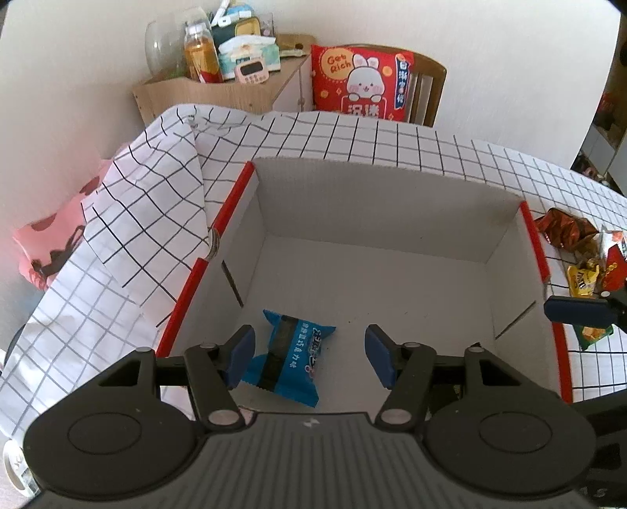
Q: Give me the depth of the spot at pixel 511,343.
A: about 8.5in
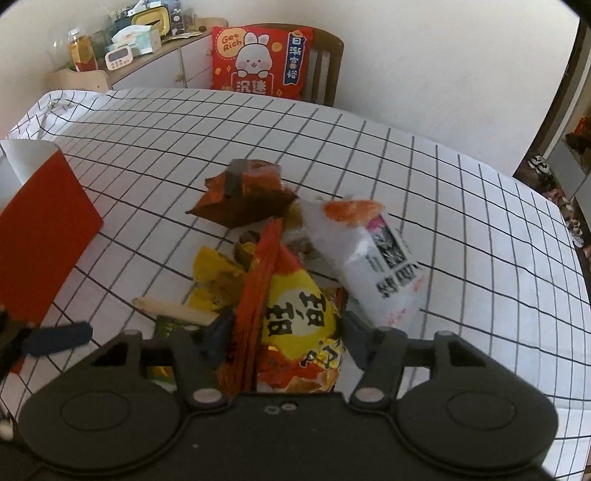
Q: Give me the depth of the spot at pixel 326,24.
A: about 27.5in
